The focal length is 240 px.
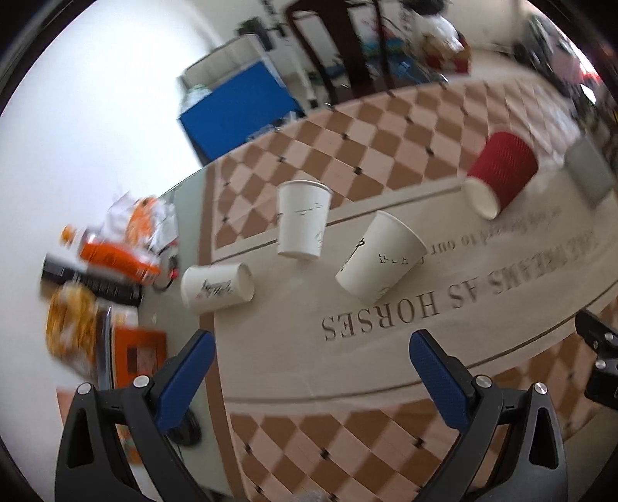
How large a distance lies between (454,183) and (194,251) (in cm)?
46.6

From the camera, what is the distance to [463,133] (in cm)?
29.8

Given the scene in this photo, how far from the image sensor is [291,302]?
323 mm

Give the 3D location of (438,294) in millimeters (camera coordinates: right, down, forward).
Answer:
(156, 40, 257)

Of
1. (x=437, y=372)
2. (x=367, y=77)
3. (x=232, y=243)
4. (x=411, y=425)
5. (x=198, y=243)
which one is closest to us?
(x=437, y=372)

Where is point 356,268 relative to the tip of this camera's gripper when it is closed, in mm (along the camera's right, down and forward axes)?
(49, -28, 121)

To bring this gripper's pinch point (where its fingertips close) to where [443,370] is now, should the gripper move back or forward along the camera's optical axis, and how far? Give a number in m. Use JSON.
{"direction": "back", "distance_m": 0.052}

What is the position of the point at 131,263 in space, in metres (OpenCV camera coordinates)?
(-0.361, 0.003, 0.378)

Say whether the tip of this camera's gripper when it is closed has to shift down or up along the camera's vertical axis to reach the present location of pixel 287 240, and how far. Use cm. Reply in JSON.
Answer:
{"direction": "up", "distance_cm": 6.1}

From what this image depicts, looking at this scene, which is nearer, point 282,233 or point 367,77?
point 282,233

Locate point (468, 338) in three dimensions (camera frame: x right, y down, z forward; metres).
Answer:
(0.189, 0.091, 0.227)

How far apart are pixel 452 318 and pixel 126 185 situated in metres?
0.805

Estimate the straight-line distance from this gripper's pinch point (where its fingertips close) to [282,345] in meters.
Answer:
0.199

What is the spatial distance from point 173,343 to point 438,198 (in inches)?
20.39

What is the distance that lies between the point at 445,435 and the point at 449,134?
445mm

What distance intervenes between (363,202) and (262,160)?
22.8cm

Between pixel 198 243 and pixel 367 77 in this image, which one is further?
pixel 367 77

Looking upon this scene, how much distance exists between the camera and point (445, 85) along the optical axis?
0.337 metres

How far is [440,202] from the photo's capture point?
0.939 feet

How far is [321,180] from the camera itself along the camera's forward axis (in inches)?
14.37

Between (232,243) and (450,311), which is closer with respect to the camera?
(450,311)

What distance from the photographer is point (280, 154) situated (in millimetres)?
417

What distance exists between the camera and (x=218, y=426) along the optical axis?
0.303 meters

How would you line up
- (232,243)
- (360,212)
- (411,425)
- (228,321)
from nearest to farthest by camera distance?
(411,425)
(360,212)
(228,321)
(232,243)

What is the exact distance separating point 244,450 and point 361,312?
0.943ft

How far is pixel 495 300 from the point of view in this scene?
22.5cm

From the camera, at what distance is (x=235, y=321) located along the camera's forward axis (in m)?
0.346
